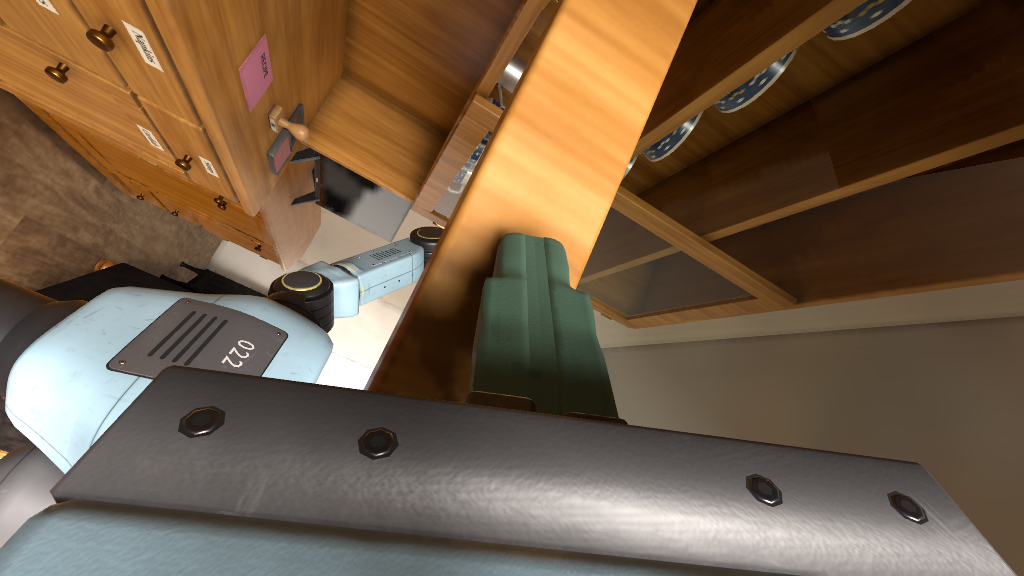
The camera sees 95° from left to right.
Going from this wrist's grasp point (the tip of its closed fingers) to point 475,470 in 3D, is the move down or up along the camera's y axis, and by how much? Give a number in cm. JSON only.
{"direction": "down", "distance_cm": 3.0}

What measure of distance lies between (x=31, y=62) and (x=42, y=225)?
53.45 inches

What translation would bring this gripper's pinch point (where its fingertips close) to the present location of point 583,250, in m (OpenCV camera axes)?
(0.020, -0.005, 0.016)

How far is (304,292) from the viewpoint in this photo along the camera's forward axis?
0.765m

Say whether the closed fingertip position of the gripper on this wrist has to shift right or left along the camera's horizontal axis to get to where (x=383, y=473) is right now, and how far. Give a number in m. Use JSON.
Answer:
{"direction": "left", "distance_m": 0.020}

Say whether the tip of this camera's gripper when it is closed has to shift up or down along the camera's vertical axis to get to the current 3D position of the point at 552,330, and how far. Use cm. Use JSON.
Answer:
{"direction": "down", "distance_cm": 1.8}

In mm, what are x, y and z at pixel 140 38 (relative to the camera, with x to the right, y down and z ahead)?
(-459, -309, 585)

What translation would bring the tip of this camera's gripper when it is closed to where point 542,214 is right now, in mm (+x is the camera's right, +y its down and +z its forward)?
(5, -17, 12)

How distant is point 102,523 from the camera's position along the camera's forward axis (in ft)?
0.146

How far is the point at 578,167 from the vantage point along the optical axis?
17.0cm

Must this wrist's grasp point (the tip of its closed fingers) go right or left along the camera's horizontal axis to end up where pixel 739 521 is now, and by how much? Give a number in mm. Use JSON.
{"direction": "right", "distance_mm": 23}

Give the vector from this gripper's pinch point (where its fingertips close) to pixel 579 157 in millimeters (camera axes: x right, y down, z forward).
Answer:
(19, -39, 18)

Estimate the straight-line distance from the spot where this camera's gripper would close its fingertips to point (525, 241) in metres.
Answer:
0.012

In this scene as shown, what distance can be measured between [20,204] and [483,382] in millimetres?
2311

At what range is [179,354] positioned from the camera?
0.526 metres

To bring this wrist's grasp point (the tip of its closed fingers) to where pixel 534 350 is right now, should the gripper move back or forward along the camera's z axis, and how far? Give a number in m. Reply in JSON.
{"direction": "back", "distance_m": 0.053}

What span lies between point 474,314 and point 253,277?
426.2 centimetres

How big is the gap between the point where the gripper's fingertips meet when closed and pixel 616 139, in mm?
63

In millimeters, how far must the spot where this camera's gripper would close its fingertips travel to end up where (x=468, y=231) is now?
22

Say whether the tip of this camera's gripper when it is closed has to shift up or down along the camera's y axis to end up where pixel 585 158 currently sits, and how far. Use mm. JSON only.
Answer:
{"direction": "up", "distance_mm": 39}
